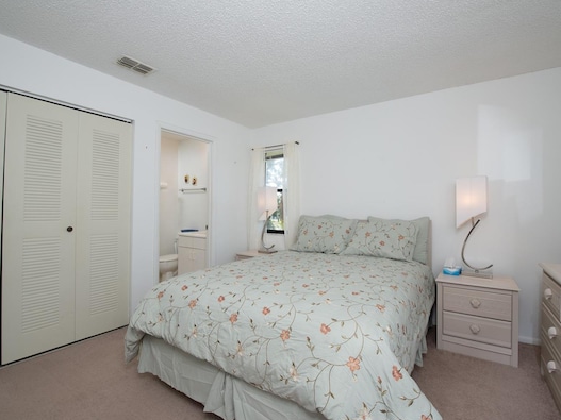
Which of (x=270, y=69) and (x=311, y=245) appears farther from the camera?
(x=311, y=245)

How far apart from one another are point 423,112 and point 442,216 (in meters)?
1.14

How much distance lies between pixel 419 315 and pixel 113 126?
3.18 metres

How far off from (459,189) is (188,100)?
3023 mm

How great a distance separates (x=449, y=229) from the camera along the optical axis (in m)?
2.69

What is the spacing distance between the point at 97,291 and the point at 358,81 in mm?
3185

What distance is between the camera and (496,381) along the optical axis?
179 centimetres

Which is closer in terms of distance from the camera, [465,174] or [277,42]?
[277,42]

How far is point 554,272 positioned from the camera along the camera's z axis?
1558mm

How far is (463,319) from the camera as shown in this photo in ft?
6.95

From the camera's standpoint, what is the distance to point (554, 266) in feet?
5.70

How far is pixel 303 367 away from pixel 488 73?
2895 millimetres

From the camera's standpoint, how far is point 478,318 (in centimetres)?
206

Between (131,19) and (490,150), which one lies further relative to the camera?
(490,150)

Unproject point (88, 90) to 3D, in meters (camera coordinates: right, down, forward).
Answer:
(-1.71, -1.07, 2.57)

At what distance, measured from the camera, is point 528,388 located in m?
1.70

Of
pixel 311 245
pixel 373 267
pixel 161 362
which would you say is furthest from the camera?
pixel 311 245

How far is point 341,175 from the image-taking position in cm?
343

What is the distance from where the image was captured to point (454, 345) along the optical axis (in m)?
2.17

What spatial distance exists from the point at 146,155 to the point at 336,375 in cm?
281

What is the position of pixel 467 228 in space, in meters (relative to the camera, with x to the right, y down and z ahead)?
(1.86, 0.18, 2.59)

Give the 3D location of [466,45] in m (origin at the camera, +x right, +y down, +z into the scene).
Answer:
(1.41, -1.25, 1.98)

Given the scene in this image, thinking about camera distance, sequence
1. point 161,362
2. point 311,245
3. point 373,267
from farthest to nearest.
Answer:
point 311,245
point 373,267
point 161,362
